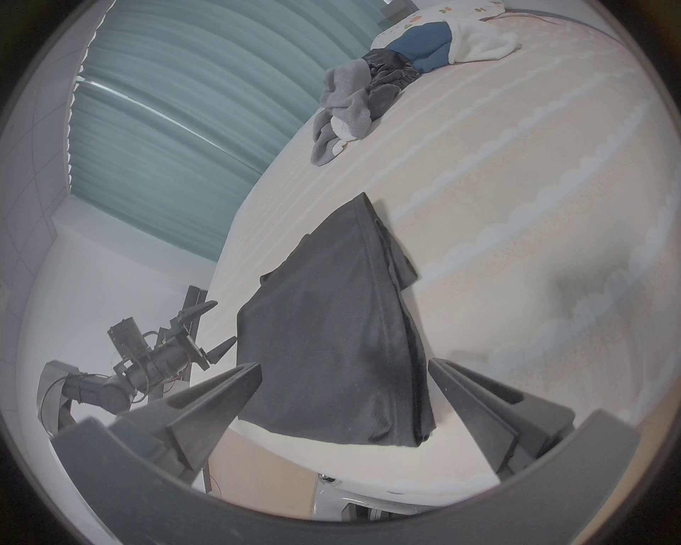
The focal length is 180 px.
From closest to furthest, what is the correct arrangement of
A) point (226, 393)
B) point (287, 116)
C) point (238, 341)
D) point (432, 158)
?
point (226, 393) → point (432, 158) → point (238, 341) → point (287, 116)

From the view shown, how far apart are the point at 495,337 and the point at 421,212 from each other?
0.119 meters

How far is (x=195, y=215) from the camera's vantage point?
5.554 ft

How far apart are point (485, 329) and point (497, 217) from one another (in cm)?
8.1

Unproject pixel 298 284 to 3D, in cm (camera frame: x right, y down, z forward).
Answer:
(-5.3, 1.5, 23.3)

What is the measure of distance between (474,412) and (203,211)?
2365mm

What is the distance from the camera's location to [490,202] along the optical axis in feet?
0.370

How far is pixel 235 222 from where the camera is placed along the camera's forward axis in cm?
120.6

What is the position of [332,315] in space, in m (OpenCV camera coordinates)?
(-0.007, 0.041, 0.174)

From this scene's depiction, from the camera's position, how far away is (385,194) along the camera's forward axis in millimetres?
199

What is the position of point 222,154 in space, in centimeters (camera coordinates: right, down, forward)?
(-102.3, -102.4, 126.1)

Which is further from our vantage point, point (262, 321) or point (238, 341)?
point (238, 341)

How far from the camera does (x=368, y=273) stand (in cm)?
16.3

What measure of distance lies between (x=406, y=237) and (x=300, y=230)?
210 millimetres

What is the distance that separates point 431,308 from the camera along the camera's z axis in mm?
123

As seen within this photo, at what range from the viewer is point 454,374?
67 mm

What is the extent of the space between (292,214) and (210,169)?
1.670m

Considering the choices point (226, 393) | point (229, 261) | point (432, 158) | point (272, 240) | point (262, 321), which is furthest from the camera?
point (229, 261)

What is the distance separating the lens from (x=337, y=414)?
13.0 cm

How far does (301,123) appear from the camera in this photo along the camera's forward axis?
1.184 m

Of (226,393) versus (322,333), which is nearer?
(226,393)

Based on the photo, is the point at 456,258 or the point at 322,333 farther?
the point at 322,333

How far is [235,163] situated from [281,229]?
153.3 cm
